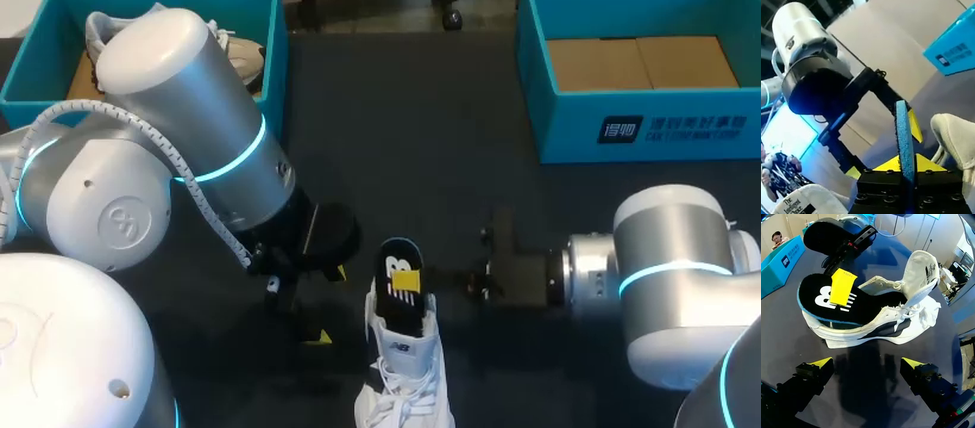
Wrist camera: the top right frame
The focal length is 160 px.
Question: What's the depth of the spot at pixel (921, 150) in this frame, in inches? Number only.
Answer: 13.6

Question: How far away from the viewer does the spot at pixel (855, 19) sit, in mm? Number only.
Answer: 1609

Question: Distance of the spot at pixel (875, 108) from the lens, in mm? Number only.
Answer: 1705

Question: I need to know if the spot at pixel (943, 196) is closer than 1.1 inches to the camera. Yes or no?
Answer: No.

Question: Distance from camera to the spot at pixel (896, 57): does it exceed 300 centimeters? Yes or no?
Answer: No.

